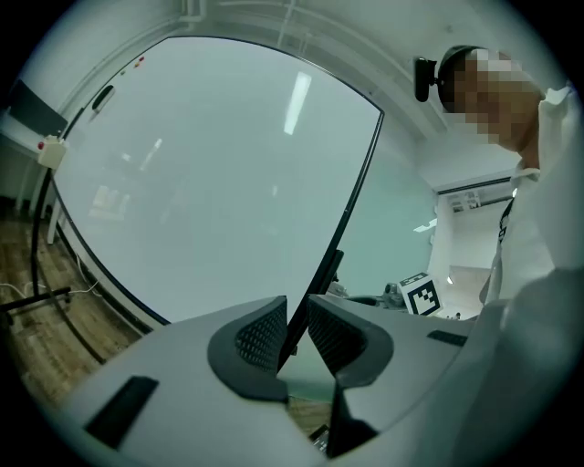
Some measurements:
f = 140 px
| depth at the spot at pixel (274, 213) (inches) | 10.9 |
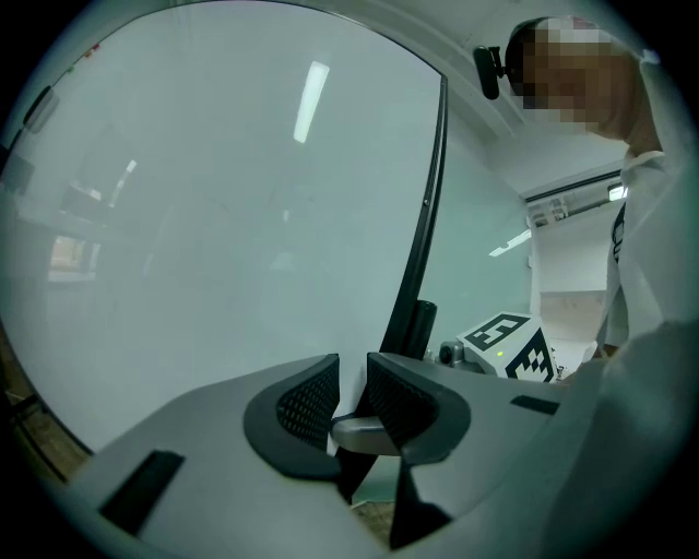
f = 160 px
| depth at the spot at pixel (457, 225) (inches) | 29.5 |
